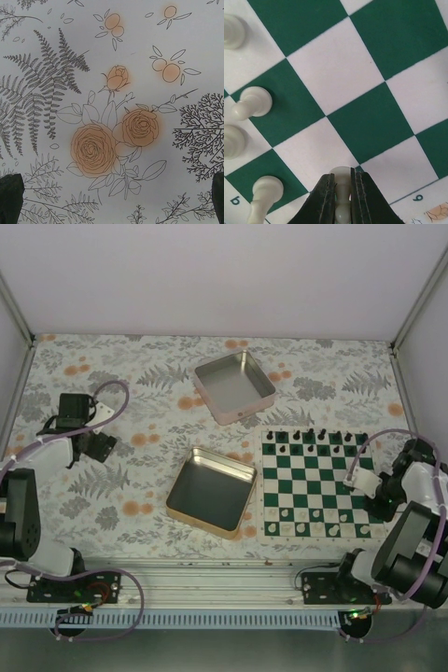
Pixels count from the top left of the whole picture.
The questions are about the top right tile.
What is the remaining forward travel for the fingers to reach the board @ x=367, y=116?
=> roughly 3.0 cm
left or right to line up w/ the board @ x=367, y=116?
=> right
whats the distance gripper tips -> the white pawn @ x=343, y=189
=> roughly 0.4 cm
